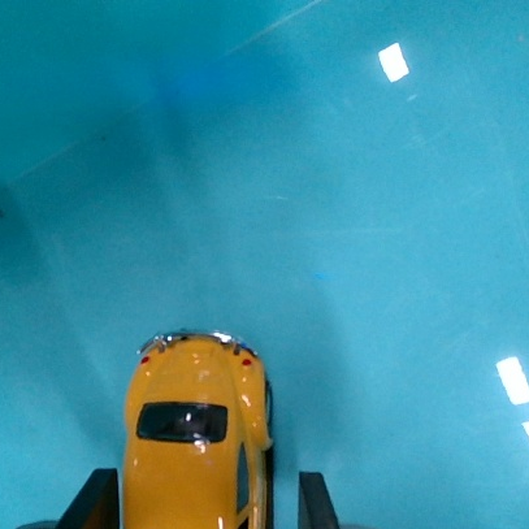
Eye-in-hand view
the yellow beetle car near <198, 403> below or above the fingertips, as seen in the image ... above
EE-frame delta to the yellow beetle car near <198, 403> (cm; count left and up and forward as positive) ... (+0, +4, -2)
